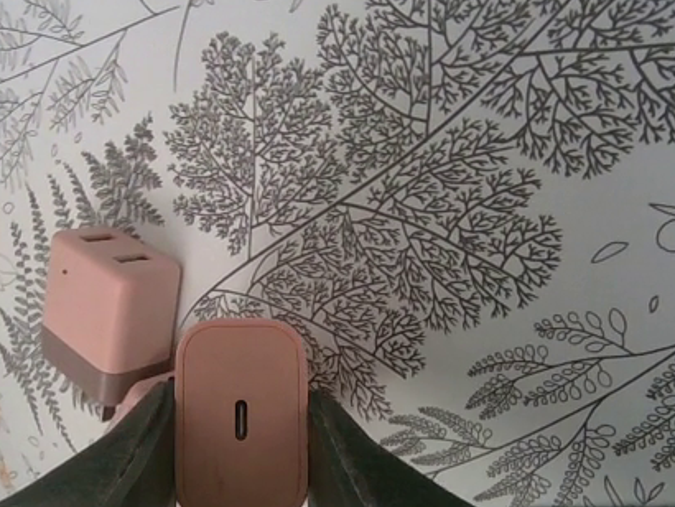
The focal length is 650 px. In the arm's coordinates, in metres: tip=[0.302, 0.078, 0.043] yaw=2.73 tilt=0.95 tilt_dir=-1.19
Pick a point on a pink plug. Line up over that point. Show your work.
Pink plug: pixel (241, 420)
Where the gripper would land: (327, 371)
Offset right in the picture ≈ 0.011 m (as if seen from straight overhead; perspective puts the point's pixel left of the landing spot)
Offset up in the picture ≈ 0.003 m
Picture right, in the arm's axes = (cos(yaw), sin(yaw)) = (cos(2.73), sin(2.73)) = (-0.916, 0.400)
Picture up, in the arm's axes = (-sin(yaw), cos(yaw)) = (-0.400, -0.916)
Move = offset right × picture right + offset up × picture up = 0.011 × (-0.916, 0.400) + 0.003 × (-0.400, -0.916) = (-0.011, 0.002) m
New position = tip + move = (0.302, 0.078) + (-0.011, 0.002) = (0.291, 0.080) m
Distance to move = √((-0.011)² + 0.002²) = 0.011 m
Lined up before moving (within 0.02 m)? 0.011 < 0.02, so yes
